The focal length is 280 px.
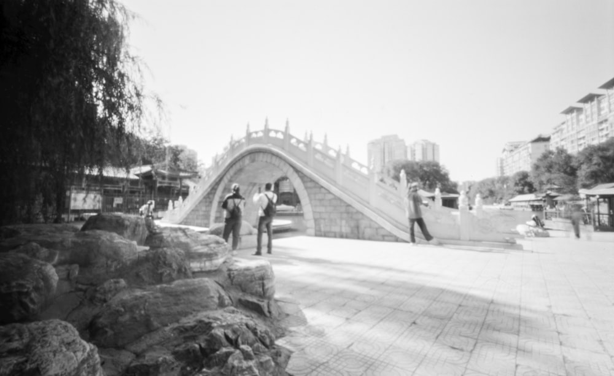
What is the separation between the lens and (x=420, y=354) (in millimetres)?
2230

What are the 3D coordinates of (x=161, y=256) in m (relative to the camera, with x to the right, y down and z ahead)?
(-1.37, 0.65, 2.67)

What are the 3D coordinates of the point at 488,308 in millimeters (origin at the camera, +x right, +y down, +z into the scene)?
(2101, 1394, 3273)

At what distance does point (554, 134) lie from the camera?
6397 centimetres

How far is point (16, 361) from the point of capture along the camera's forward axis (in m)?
1.18

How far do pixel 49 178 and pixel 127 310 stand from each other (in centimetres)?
247

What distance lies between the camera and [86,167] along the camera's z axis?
3.75 metres

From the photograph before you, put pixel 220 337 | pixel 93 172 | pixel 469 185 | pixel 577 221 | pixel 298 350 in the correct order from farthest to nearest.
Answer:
pixel 469 185
pixel 577 221
pixel 93 172
pixel 298 350
pixel 220 337

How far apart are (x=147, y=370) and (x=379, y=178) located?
13.0 metres

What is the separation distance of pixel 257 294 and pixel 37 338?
188 cm

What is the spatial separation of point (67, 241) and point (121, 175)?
8.63ft

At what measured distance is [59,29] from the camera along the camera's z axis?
8.61 ft

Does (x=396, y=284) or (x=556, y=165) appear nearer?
(x=396, y=284)

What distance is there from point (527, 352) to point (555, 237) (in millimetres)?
12940

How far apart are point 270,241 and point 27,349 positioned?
5.64 meters

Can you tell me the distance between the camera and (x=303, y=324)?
280 cm

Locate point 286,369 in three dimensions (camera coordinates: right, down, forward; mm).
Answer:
(-145, 1279, 1988)

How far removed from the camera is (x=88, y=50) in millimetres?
2992

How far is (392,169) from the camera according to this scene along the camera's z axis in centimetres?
4484

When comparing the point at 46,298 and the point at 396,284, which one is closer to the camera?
the point at 46,298

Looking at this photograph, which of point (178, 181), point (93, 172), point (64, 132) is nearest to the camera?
point (64, 132)

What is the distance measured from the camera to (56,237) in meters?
2.49

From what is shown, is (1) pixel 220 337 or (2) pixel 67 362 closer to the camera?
(2) pixel 67 362
